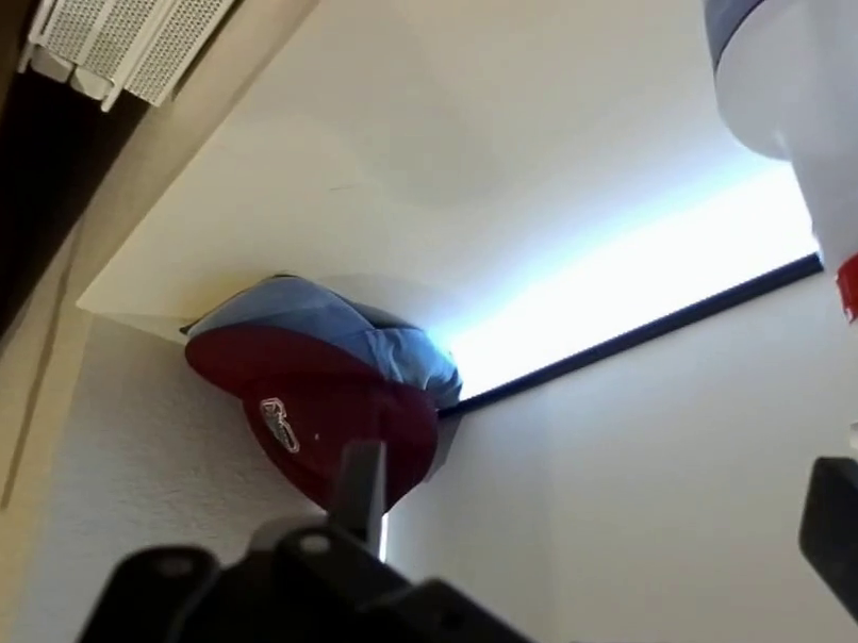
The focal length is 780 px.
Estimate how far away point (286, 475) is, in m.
0.79
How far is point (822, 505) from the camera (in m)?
0.15
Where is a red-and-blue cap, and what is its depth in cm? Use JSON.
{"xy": [319, 393], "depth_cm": 72.8}
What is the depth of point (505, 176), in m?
0.58
